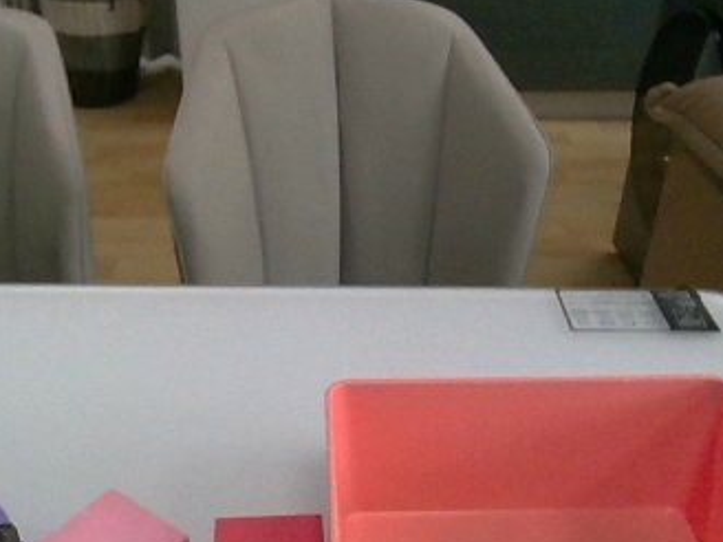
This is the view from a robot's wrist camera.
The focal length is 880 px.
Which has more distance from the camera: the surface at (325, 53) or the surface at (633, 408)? surface at (325, 53)
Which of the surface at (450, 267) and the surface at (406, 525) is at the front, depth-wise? surface at (406, 525)
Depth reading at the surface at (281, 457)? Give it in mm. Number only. 631
